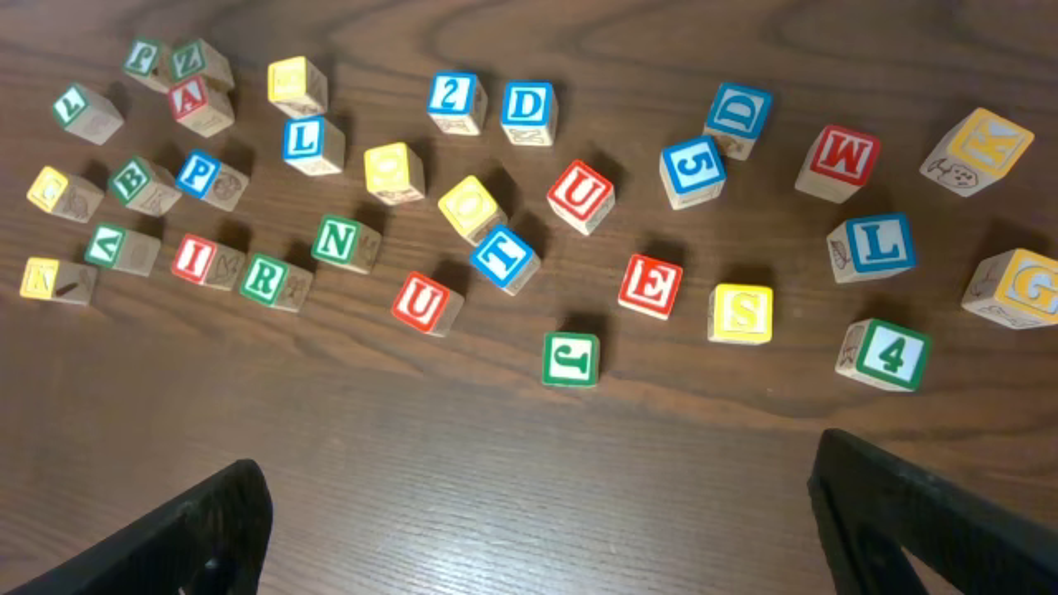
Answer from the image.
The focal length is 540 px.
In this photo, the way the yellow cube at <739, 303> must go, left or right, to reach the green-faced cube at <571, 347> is left.
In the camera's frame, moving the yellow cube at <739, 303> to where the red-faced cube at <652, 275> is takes 4.5 cm left, 1.6 cm up and 1.2 cm forward.
